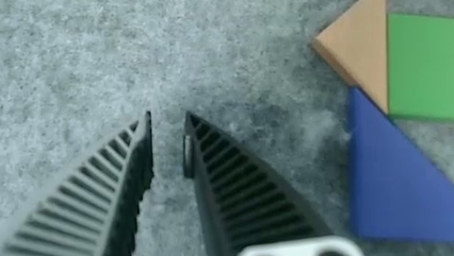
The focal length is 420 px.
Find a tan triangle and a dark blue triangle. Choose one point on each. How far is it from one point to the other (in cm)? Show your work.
Tan triangle: pixel (361, 42), depth: about 14.6 cm
Dark blue triangle: pixel (398, 175), depth: about 13.7 cm
Offset across the image: about 4.4 cm
Depth offset = 14.6 - 13.7 = 0.9 cm
Total distance = sqrt(offset across the image^2 + depth offset^2) = sqrt(4.4^2 + 0.9^2) = 4.5 cm
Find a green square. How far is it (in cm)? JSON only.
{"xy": [438, 67], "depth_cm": 14.3}
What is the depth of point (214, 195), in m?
0.096
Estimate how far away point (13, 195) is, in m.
0.148
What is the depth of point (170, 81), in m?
0.155
